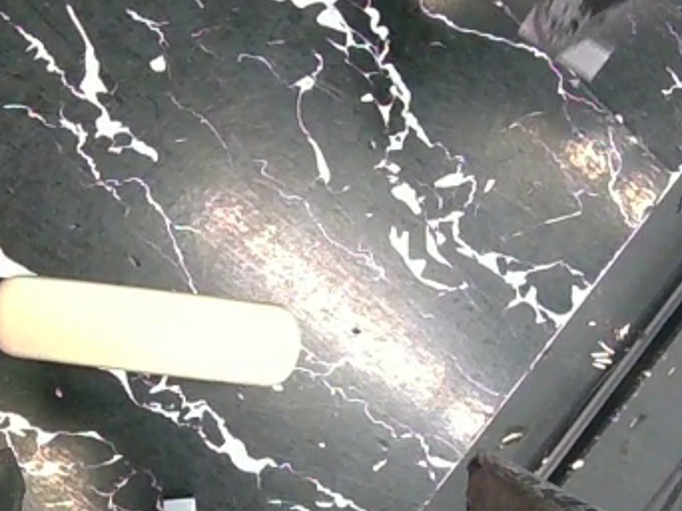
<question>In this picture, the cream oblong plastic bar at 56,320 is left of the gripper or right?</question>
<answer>Left.</answer>
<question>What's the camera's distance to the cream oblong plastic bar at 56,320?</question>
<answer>Roughly 258mm.</answer>
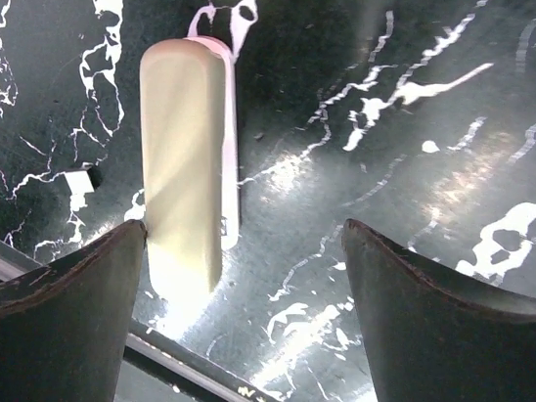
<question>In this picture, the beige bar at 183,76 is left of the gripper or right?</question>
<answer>Left.</answer>
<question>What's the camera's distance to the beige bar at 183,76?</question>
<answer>Roughly 134mm.</answer>
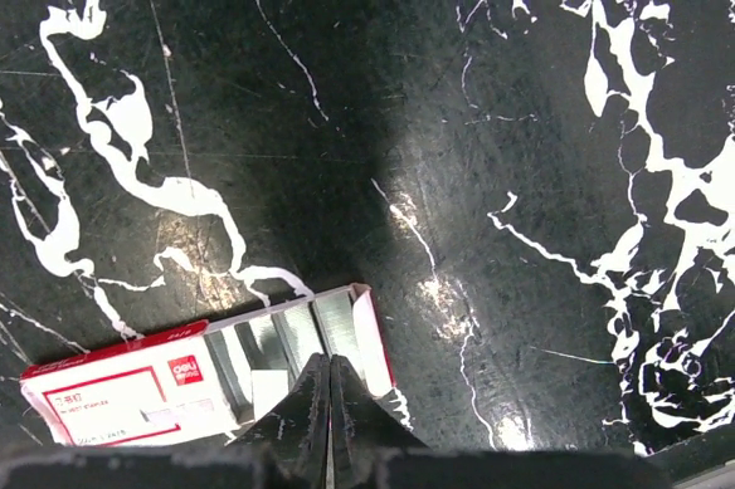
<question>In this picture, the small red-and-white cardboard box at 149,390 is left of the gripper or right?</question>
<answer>Left.</answer>
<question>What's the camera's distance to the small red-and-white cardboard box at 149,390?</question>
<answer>Roughly 168mm.</answer>
